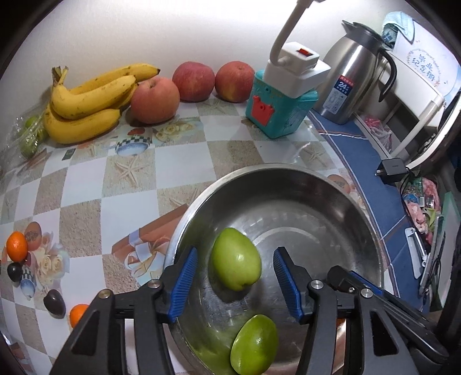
If the green oval fruit at <236, 259> were picked up and set down at the steel kettle at <341, 78>, it would have traveled across the image to the right.
Distance to the camera of the green oval fruit at <236, 259>, compared with the steel kettle at <341, 78>: closer.
The round stainless-steel bowl at <279, 204> is the target; the vertical direction the steel kettle at <341, 78> needs to travel in the image is down.
The way the green oval fruit at <236, 259> must go, vertically in the frame, to land at the teal box at <277, 113> is up.
